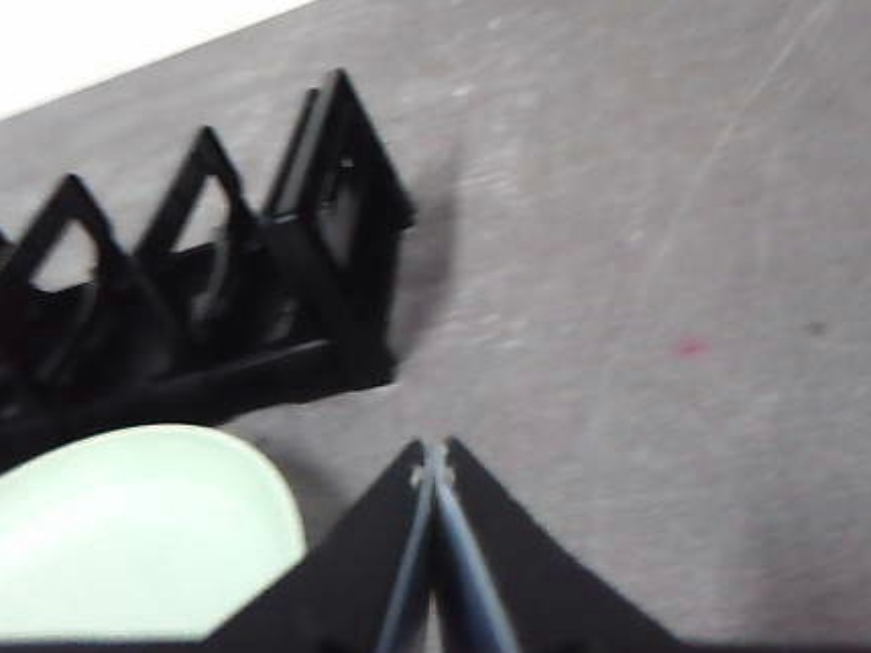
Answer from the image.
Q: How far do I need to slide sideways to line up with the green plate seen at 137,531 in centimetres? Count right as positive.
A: -10.4
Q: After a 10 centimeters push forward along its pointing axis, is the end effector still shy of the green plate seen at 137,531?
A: Yep.
